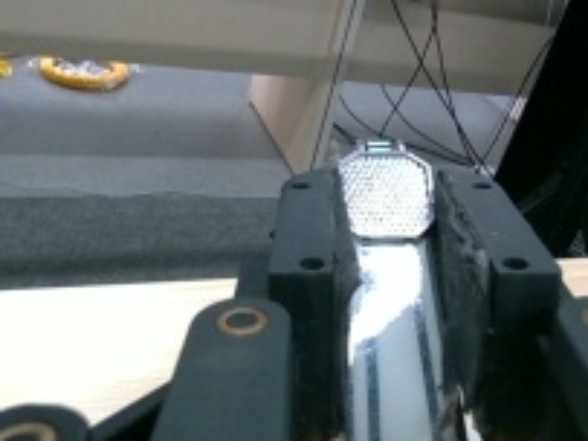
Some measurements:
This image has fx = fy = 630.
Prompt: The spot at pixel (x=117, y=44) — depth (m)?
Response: 1.42

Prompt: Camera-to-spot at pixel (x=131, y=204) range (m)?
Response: 1.59

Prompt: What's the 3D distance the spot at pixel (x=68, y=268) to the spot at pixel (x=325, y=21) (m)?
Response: 0.80

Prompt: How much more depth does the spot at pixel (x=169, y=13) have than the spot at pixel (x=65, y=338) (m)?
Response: 1.05

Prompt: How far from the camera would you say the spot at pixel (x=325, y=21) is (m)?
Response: 1.47

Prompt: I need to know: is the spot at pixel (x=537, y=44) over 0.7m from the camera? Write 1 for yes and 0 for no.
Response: 1

